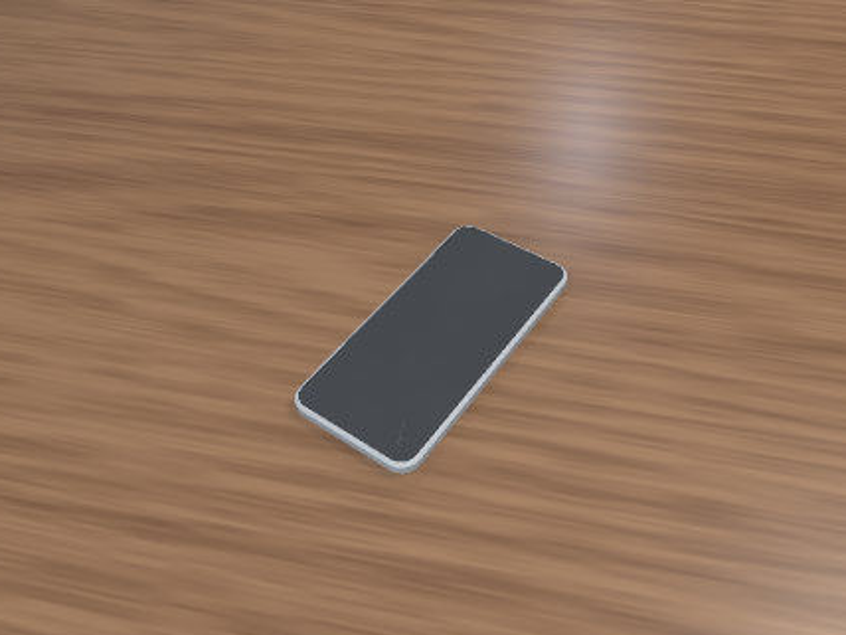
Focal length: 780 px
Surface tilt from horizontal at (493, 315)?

around 0°

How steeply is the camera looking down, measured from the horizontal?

around 49°

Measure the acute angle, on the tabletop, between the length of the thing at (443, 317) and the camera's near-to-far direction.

around 40°

